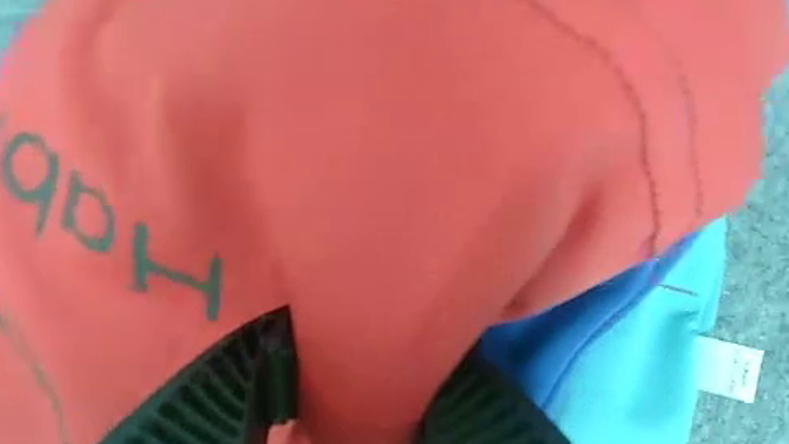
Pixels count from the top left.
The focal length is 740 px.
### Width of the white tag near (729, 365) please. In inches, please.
About 0.6 inches across.

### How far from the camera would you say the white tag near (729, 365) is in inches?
Roughly 7.5 inches from the viewpoint.

